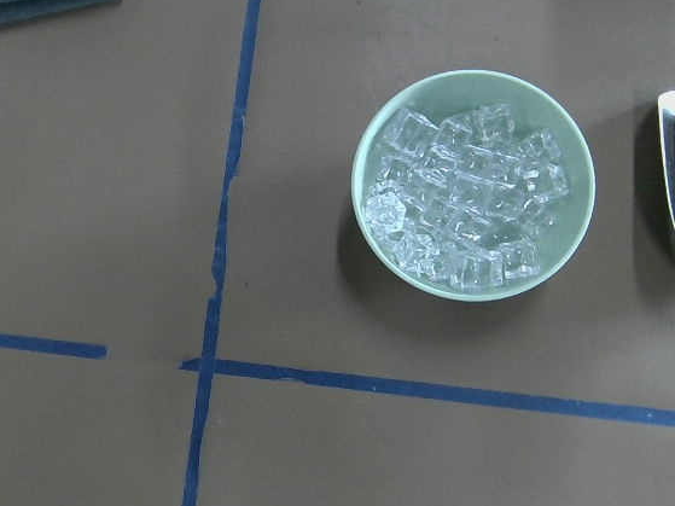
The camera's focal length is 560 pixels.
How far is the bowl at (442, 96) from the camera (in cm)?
31.6
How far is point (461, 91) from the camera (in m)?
0.343
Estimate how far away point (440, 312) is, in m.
0.370
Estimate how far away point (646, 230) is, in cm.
36.3
